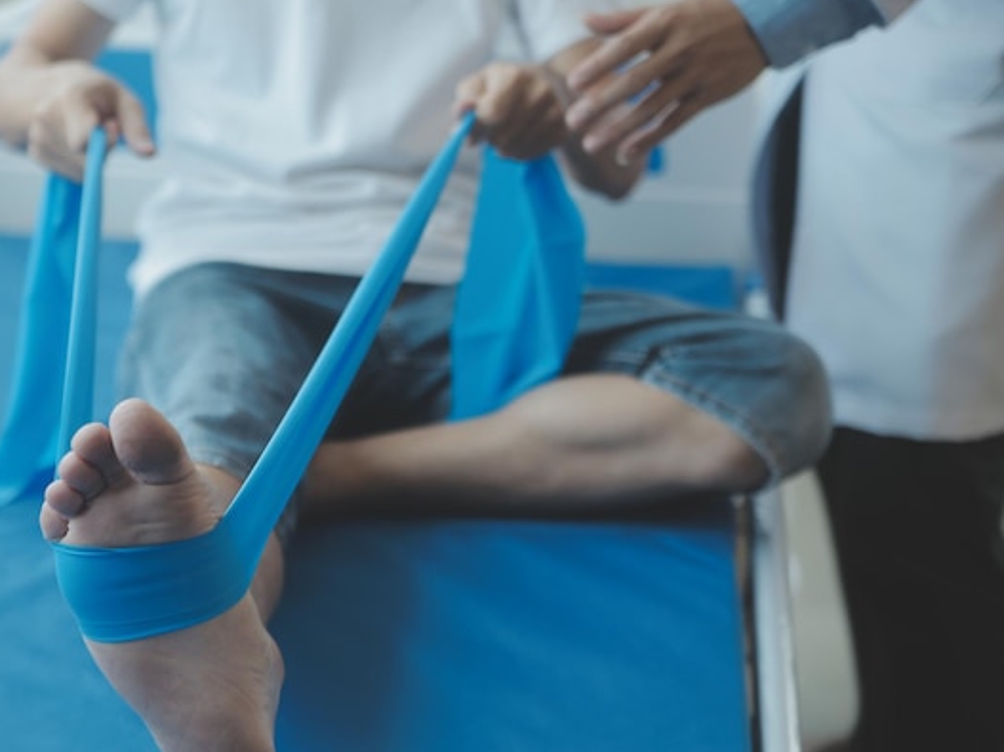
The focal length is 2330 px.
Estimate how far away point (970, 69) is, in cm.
244.9
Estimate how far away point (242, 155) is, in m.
2.532
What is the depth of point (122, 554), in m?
1.841
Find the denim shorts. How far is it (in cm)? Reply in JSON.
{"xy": [401, 383], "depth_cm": 249.4}
